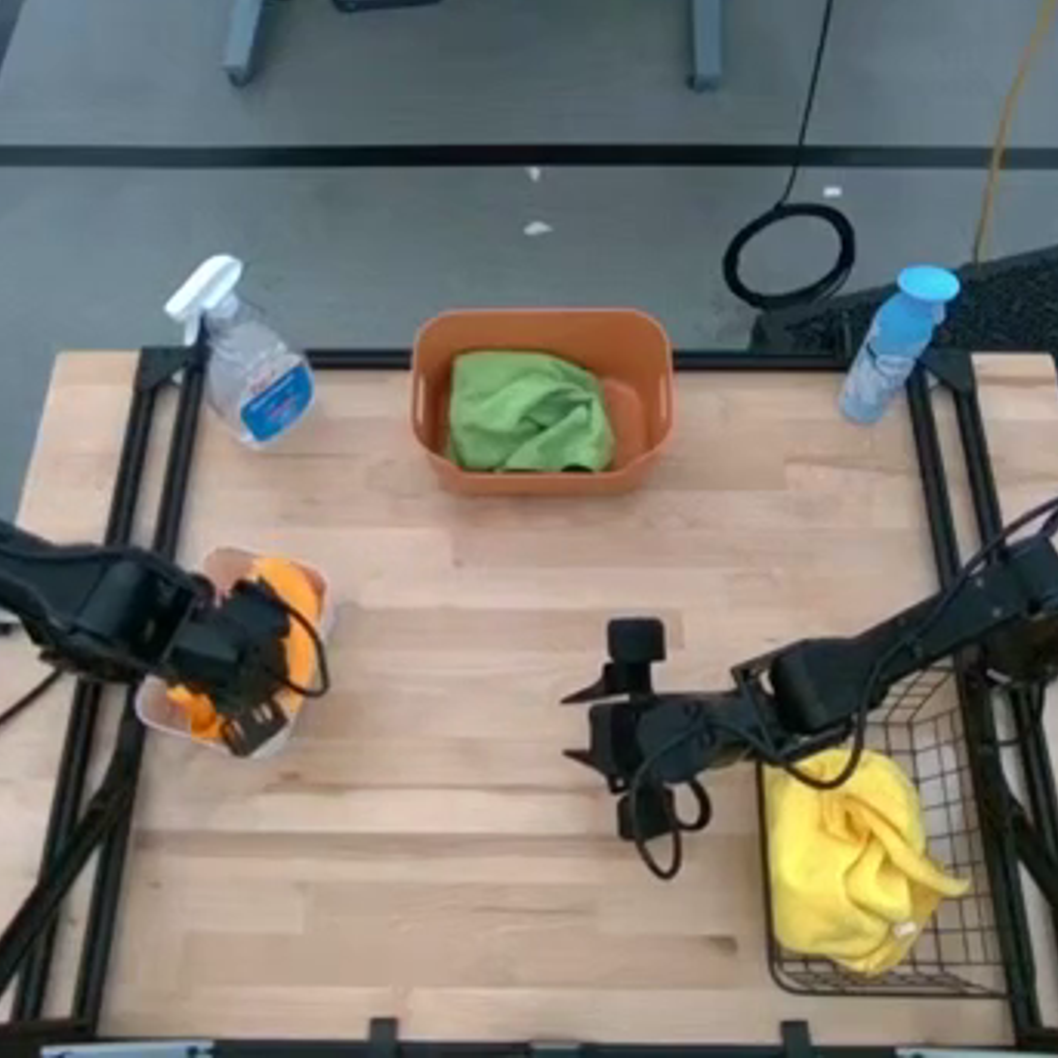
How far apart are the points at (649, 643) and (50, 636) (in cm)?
53.7
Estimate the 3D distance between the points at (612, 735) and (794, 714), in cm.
14.2
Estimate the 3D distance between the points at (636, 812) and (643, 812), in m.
0.005
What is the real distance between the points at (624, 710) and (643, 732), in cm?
2.5
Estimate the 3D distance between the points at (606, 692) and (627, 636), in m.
0.05
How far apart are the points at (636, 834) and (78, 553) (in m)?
0.50
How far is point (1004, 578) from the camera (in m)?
0.67
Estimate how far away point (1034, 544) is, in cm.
66.0
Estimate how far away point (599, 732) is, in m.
0.79
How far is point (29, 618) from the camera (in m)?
0.87
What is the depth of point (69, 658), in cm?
90.5
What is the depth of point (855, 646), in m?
0.73
